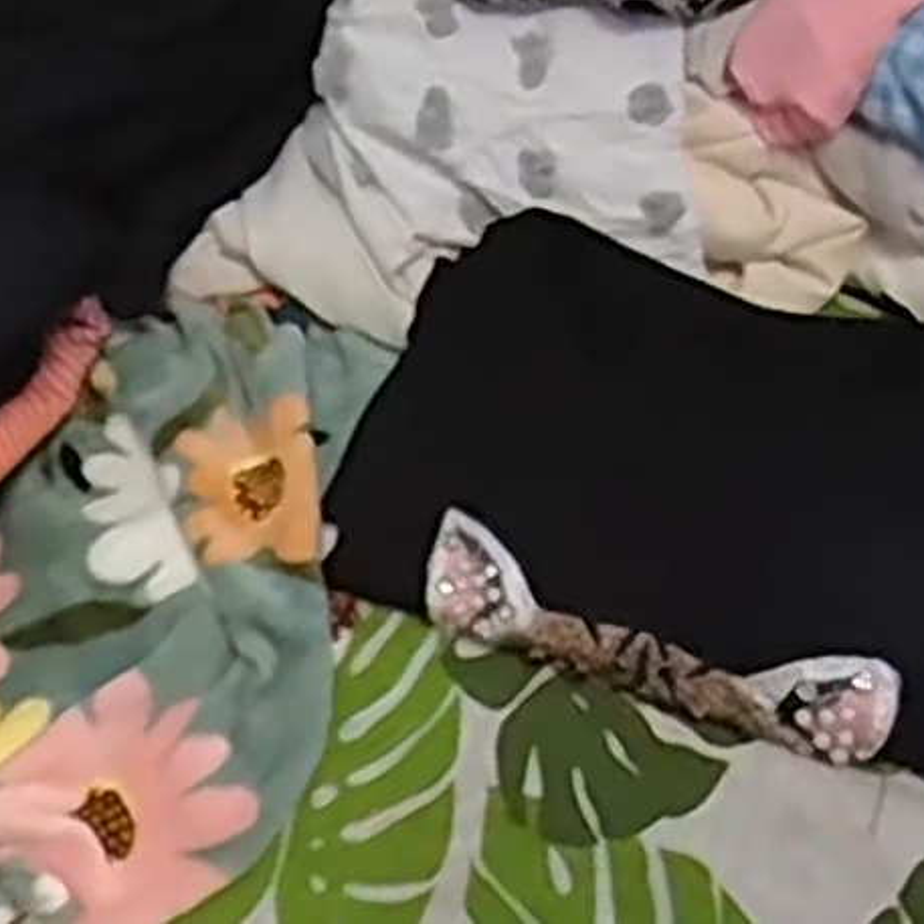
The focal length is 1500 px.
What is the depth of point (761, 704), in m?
0.522
